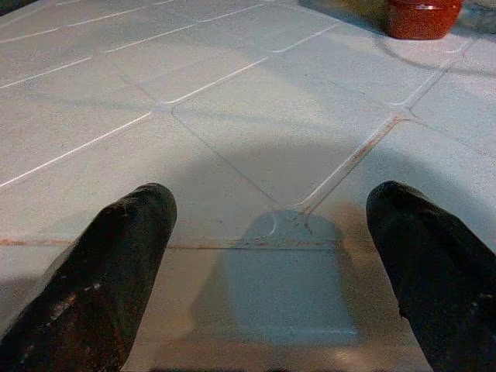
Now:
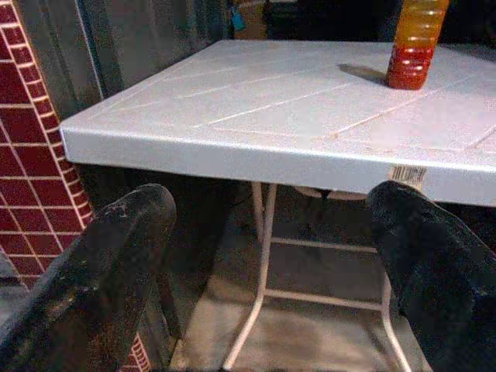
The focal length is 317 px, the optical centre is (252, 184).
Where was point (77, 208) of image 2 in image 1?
out of view
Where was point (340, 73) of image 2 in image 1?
[300, 10]
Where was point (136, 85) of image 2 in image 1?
out of view
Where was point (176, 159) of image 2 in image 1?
out of view
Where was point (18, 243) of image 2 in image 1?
out of view
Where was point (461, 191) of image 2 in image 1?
out of view
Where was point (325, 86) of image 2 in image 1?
[274, 42]
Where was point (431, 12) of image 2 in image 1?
out of view
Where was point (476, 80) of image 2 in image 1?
out of view
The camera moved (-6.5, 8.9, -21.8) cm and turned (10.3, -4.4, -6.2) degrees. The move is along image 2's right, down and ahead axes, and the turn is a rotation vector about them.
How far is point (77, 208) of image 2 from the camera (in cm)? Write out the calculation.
Match in image 1: out of view, so can't triangulate
Depth by eye ~ 40.7 cm
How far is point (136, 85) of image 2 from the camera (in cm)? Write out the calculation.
Match in image 1: out of view, so can't triangulate
Depth by eye ~ 51.4 cm
